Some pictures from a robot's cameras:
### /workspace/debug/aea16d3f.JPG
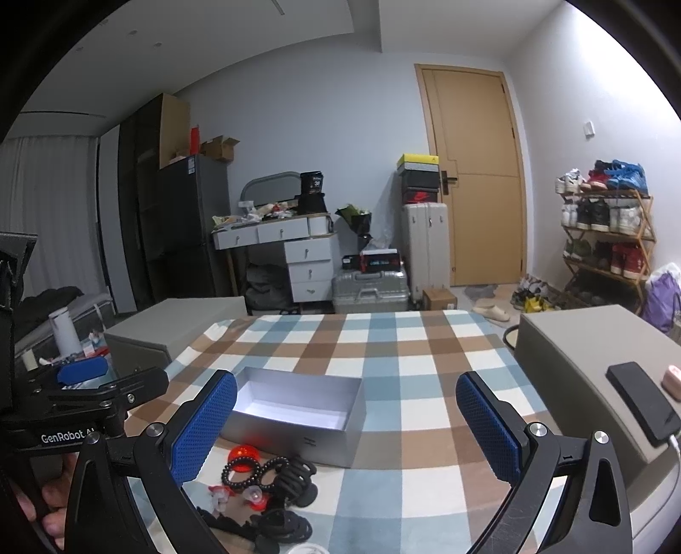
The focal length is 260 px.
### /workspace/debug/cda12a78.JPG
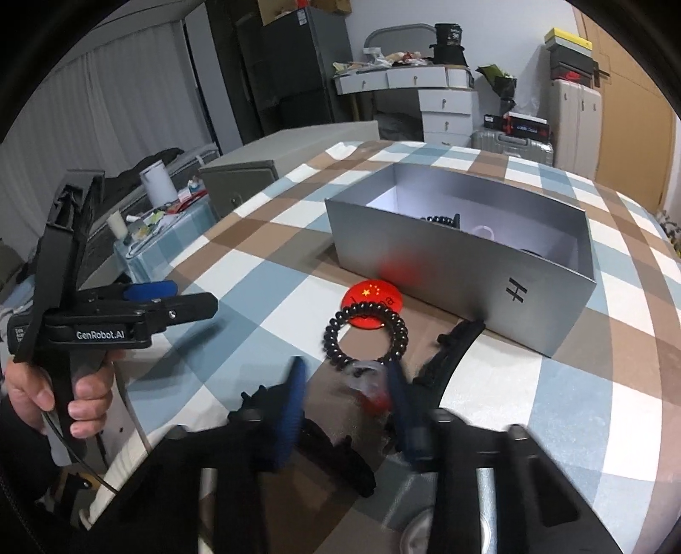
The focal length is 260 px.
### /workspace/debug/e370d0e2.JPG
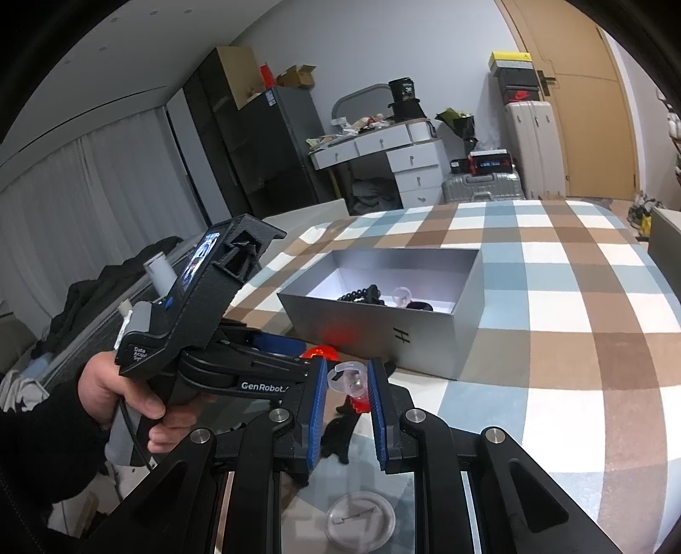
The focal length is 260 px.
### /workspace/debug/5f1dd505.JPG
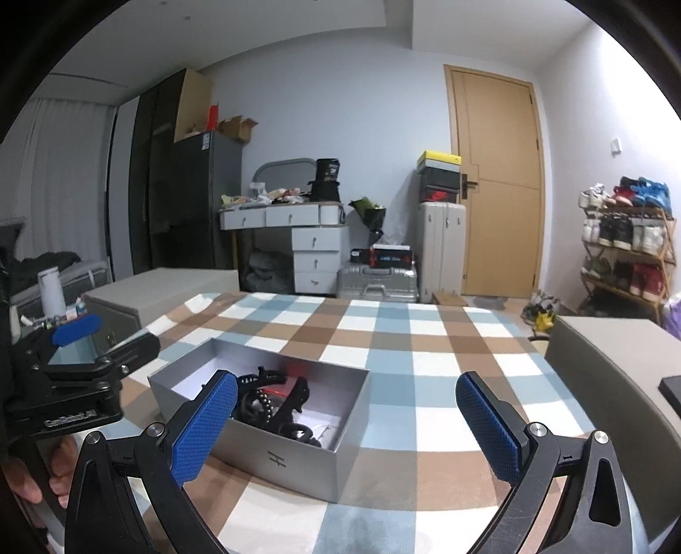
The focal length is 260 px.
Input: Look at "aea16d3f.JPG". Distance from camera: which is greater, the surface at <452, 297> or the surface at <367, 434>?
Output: the surface at <452, 297>
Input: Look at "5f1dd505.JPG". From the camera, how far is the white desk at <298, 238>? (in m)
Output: around 1.76 m
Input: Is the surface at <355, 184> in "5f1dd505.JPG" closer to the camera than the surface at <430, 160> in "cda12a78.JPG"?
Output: no
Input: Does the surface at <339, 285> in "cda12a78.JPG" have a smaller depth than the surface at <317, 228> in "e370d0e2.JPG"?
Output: yes
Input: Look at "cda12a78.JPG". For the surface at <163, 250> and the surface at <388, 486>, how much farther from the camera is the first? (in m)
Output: around 0.58 m
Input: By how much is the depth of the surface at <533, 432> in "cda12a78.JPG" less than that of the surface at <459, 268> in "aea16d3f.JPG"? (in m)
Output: 2.11 m
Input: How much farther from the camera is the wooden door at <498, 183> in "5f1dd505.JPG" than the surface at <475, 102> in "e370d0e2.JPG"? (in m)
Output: 0.42 m
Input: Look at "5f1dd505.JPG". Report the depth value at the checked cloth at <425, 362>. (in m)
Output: around 0.34 m
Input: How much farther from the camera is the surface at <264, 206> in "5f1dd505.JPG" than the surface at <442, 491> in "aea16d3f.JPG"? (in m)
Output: 1.54 m
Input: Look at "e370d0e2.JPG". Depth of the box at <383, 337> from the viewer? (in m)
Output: around 0.20 m
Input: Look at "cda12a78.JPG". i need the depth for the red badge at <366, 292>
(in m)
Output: around 0.19 m
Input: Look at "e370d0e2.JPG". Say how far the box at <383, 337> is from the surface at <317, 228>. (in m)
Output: around 0.51 m
